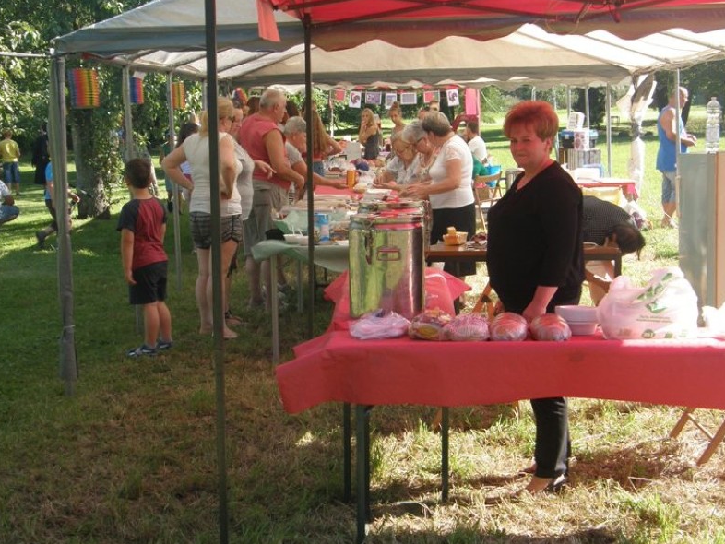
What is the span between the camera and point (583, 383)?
9.72 ft

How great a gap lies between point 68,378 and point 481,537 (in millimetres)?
3083

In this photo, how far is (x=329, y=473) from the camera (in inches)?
162

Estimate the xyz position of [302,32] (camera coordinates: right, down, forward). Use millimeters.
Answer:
(-334, -1322, 4975)

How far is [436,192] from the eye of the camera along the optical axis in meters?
6.67

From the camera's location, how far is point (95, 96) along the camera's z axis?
6.54 meters

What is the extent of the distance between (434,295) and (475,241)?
1.98 meters

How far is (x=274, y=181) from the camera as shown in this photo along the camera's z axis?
739cm

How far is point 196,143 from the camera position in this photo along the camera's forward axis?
6382mm

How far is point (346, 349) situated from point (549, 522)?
1212mm

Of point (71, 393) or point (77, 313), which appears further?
point (77, 313)

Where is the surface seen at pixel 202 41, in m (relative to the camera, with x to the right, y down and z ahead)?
(-0.91, -1.32, 5.13)

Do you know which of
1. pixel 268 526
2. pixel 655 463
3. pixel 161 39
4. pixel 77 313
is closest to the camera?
pixel 268 526

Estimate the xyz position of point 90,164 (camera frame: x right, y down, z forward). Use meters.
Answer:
(-4.48, -1.77, 14.88)

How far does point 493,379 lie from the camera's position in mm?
2980

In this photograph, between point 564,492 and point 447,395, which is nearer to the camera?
point 447,395

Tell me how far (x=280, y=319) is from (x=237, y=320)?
373mm

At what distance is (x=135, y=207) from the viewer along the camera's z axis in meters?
5.89

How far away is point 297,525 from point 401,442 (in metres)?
1.06

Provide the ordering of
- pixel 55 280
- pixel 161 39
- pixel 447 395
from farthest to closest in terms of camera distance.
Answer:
pixel 55 280, pixel 161 39, pixel 447 395

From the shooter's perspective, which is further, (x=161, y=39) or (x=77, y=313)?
(x=77, y=313)

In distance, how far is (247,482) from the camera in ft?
13.3

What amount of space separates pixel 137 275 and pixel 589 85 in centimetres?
940
